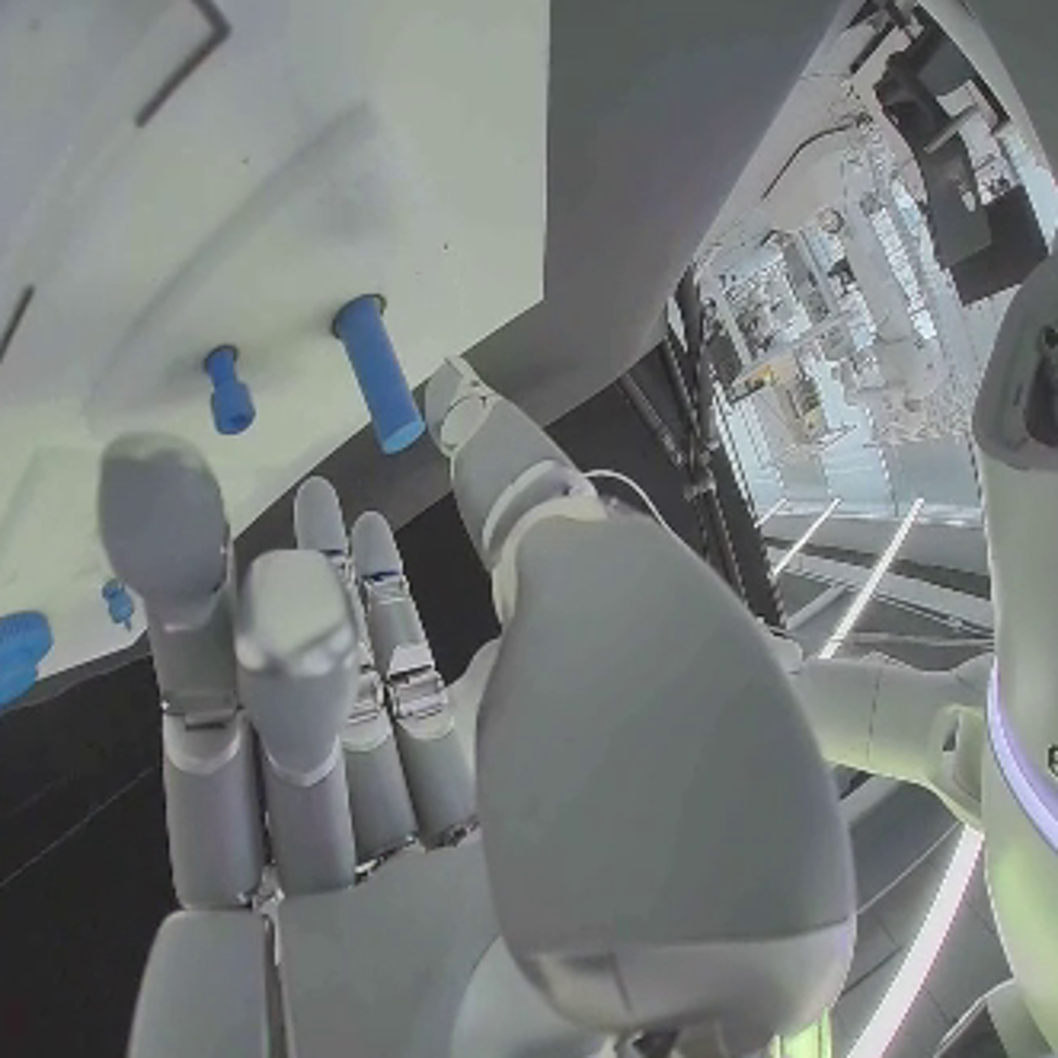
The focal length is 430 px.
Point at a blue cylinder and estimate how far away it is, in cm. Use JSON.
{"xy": [356, 324], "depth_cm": 13.0}
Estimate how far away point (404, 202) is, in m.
0.108
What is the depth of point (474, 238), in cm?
14.3
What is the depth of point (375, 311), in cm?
13.2
